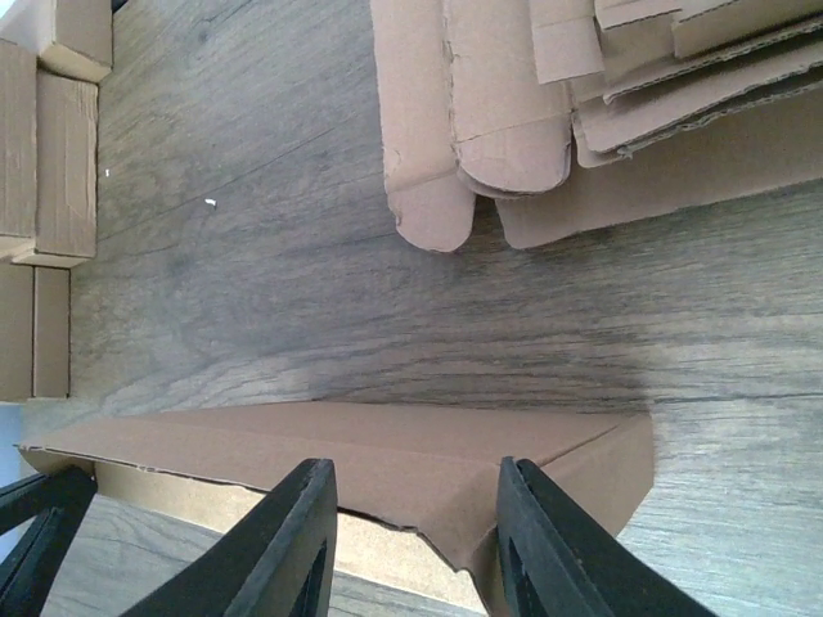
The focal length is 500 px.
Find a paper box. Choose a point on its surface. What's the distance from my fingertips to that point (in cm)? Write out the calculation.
Where the fingertips would meet: at (417, 489), depth ≈ 9.5 cm
Paper box: at (67, 102), depth ≈ 49.3 cm
Forward = object depth − fingertip depth = 49.3 − 9.5 = 39.8 cm
Right of the fingertips ≈ -34.1 cm
Down from the fingertips ≈ -23.9 cm
Distance = √(forward² + right² + down²) = √(39.8² + (-34.1)² + (-23.9)²) = 57.6 cm
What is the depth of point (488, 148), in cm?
23.9
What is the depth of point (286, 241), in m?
0.345
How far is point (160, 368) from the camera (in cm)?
42.6
